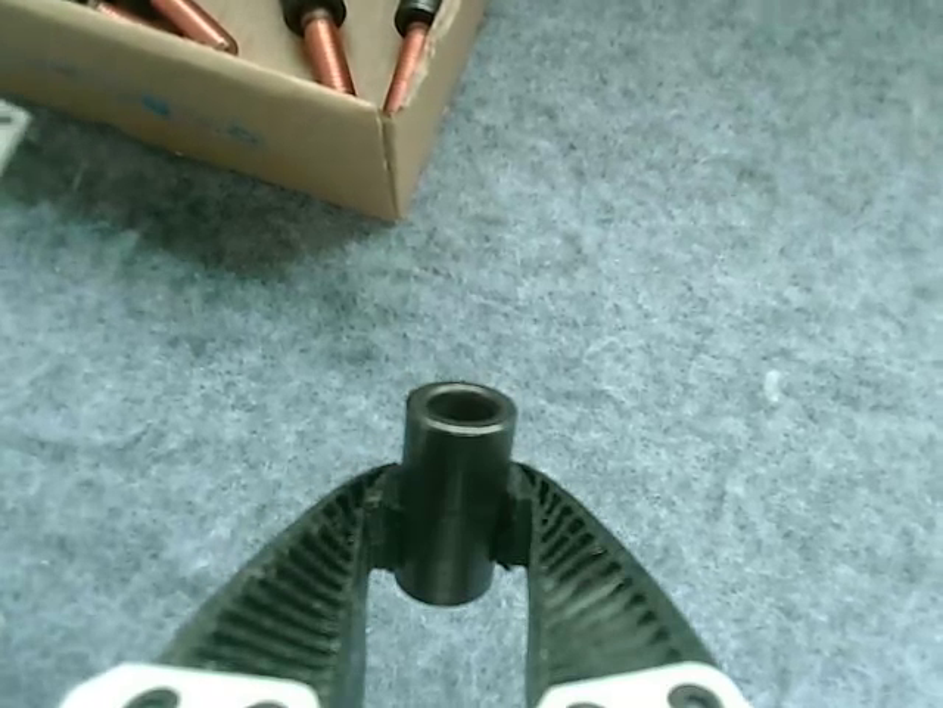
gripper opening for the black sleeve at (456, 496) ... 19 mm
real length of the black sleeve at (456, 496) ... 39 mm
